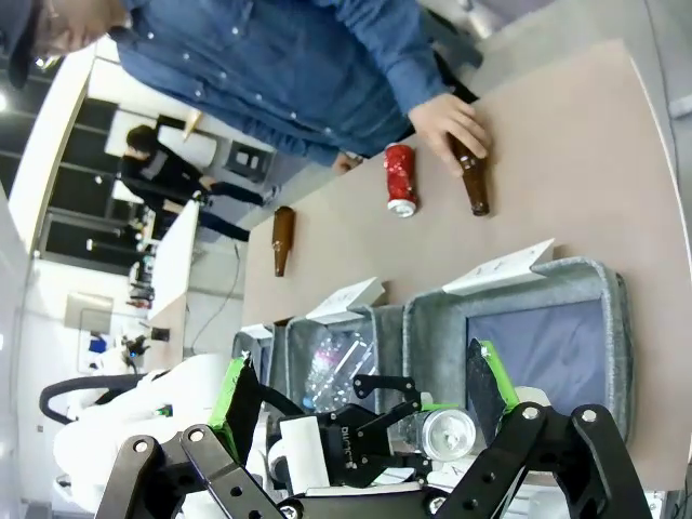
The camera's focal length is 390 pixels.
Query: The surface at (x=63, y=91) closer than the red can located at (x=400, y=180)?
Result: No.
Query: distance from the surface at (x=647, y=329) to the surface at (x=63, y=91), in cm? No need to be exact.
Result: 674cm.
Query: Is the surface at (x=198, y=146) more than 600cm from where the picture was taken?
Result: No.
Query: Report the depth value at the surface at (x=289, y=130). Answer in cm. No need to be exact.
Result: 87cm.
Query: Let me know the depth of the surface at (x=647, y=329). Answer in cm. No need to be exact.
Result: 36cm.
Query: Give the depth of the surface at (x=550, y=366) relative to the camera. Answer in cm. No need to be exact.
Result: 44cm.
